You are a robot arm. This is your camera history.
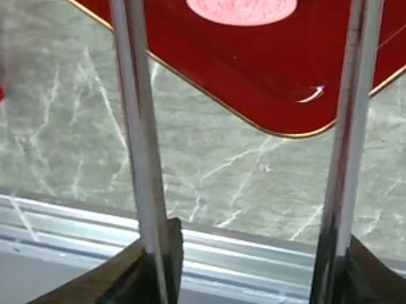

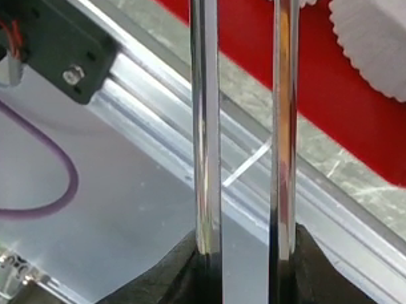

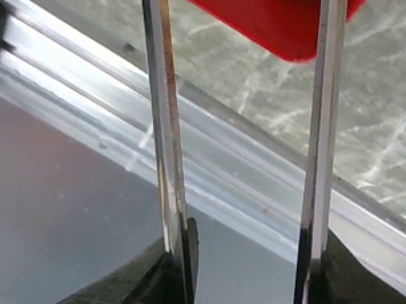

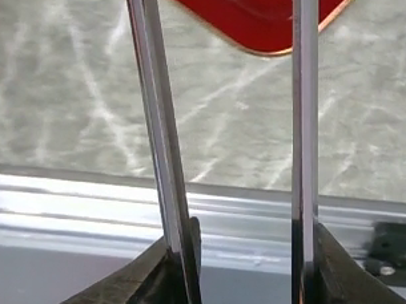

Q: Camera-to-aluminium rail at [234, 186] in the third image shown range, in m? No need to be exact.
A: Approximately 0.36 m.
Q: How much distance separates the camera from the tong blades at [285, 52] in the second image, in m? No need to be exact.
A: Approximately 0.10 m.
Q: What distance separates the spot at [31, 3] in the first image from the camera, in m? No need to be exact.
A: Approximately 0.28 m.
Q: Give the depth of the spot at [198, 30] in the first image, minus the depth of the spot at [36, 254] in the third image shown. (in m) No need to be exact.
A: -0.27 m.
